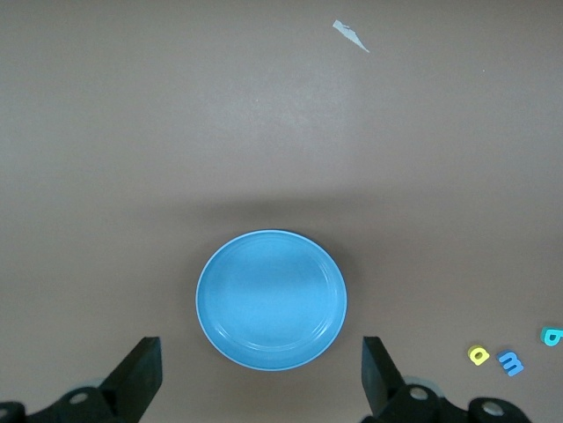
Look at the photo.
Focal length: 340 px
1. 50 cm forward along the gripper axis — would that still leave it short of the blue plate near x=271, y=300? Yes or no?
No
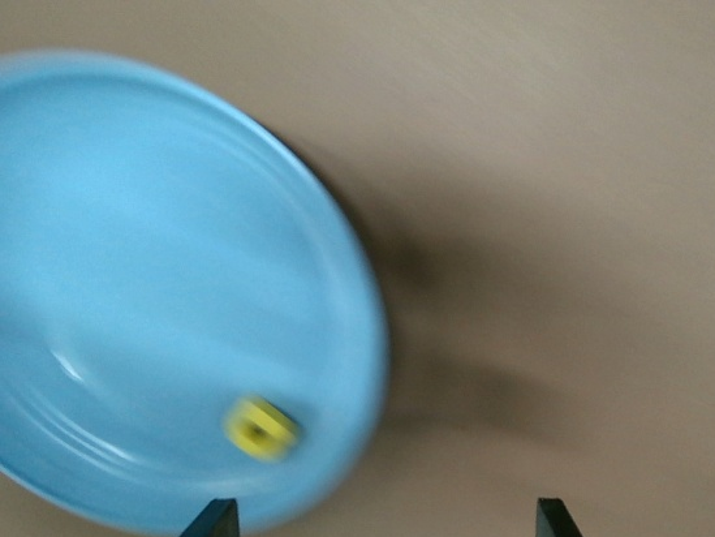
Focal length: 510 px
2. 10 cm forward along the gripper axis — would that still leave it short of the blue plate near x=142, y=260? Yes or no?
No
